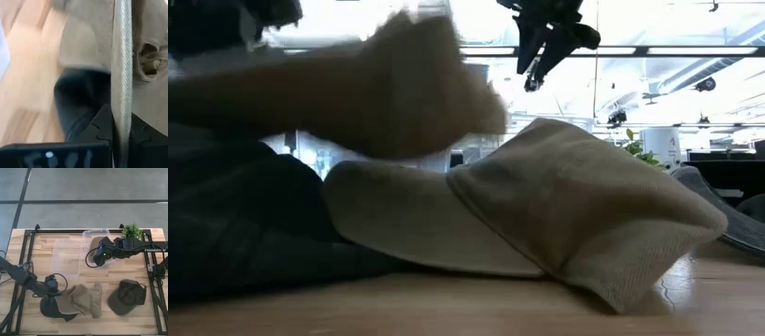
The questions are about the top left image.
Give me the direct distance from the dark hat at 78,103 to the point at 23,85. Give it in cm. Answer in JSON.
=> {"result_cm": 8.4}
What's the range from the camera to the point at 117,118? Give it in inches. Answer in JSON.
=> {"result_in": 3.1}
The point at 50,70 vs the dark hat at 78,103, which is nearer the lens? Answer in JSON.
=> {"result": "dark hat at 78,103"}
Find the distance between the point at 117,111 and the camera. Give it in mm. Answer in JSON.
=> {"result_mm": 79}
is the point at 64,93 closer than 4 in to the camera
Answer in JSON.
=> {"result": false}
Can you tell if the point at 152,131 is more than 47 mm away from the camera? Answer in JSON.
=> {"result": true}
